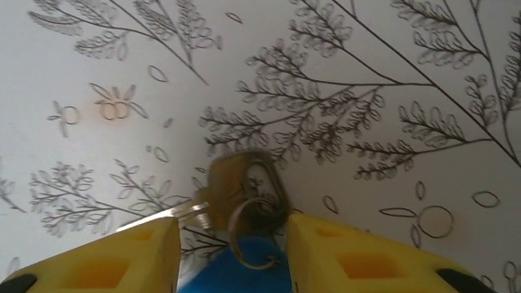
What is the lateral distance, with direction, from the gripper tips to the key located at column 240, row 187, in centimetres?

The left/right displacement of the key located at column 240, row 187 relative to the tool tip is 0.2 centimeters right.

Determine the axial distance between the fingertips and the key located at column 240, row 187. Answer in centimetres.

Looking down the gripper's axis, the fingertips are behind the key located at column 240, row 187 by 1.2 centimeters.

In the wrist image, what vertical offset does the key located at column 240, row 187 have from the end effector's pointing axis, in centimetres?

In the tool frame, the up-or-down offset from the tool line to the key located at column 240, row 187 is 0.4 centimeters up.

